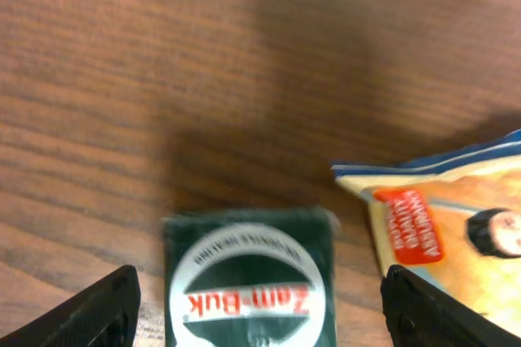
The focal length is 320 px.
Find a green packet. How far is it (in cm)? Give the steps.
Position in the image: (250, 266)
Endpoints: (165, 277), (332, 277)
Apparent size = 332 - 165 = 167 px
Real size ≈ 6.1 cm
Distance from the camera = focal length × real size / apparent size = 320 × 6.1 / 167 = 11.7 cm
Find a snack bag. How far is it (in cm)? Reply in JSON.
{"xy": [468, 205], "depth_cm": 10.8}
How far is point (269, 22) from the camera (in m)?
0.150
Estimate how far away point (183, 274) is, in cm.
11.2
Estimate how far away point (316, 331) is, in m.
0.115
